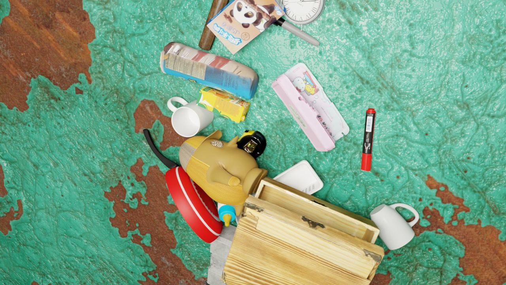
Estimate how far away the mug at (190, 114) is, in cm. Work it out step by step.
Edge pixels: (171, 117), (213, 117)
Real span across the view ~ 10.4 cm
Apparent span = 213 - 171 = 42 px
Focal length ~ 360 px
Depth = focal length * real span / apparent span = 360 * 10.4 / 42 = 89.1 cm
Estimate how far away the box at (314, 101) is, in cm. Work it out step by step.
Edge pixels: (282, 74), (334, 147)
Real span across the view ~ 20.5 cm
Apparent span = sqrt((334 - 282)**2 + (147 - 74)**2) = 90 px
Depth = focal length * real span / apparent span = 360 * 20.5 / 90 = 82.0 cm
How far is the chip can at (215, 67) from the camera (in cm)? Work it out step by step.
Edge pixels: (160, 54), (257, 84)
Real span across the view ~ 23.9 cm
Apparent span = sqrt((257 - 160)**2 + (84 - 54)**2) = 102 px
Depth = focal length * real span / apparent span = 360 * 23.9 / 102 = 84.4 cm
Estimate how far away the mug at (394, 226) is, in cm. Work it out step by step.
Edge pixels: (370, 218), (418, 218)
Real span across the view ~ 11.4 cm
Apparent span = 418 - 370 = 48 px
Depth = focal length * real span / apparent span = 360 * 11.4 / 48 = 85.5 cm
